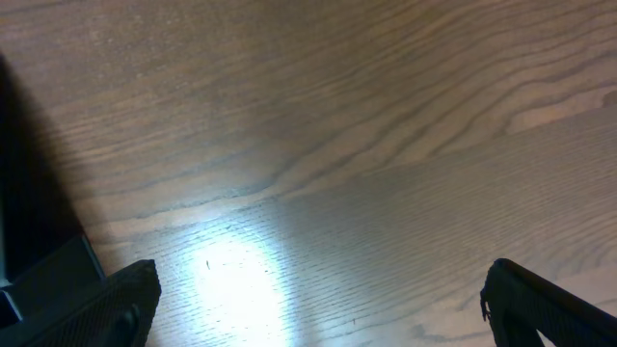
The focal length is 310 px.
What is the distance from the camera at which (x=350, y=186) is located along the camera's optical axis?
290 millimetres

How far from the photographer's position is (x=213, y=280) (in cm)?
29.7

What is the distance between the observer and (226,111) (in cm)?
26.2

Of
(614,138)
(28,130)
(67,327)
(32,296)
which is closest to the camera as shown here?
(67,327)

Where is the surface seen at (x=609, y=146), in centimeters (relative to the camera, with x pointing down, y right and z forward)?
(-2.5, 30.5, 31.2)

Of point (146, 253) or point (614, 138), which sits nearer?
point (146, 253)

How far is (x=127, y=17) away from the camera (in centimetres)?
23.8

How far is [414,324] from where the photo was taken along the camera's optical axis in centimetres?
33.5

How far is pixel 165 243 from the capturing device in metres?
0.283

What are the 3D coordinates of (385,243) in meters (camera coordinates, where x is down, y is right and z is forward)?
(0.070, 0.078, 0.308)

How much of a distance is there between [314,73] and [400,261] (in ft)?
0.660

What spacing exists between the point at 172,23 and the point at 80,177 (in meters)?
0.149

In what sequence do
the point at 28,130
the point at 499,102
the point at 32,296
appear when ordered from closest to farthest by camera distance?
the point at 32,296, the point at 28,130, the point at 499,102

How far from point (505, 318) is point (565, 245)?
34.0 cm

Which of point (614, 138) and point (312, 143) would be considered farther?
point (614, 138)

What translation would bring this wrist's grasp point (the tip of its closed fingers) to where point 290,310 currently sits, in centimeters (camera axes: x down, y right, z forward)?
(10.5, -1.5, 21.9)

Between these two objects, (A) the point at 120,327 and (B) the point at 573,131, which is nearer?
(A) the point at 120,327

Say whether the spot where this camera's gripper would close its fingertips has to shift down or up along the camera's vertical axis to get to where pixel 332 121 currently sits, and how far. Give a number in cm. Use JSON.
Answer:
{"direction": "up", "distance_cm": 7.9}

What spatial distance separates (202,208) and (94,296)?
0.694 ft

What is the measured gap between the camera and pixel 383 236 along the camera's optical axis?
30.6 cm

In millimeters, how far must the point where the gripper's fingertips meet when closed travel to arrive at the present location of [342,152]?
197

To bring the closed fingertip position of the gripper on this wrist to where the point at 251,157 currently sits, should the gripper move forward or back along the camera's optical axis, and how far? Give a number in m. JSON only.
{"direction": "forward", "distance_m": 0.179}

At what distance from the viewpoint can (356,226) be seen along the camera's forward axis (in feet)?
0.987

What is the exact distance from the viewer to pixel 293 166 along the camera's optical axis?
280mm

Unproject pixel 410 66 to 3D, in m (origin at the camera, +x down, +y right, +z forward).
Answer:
(-0.091, 0.091, 0.271)

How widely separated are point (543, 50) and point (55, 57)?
41.1 cm

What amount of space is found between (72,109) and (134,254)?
0.439ft
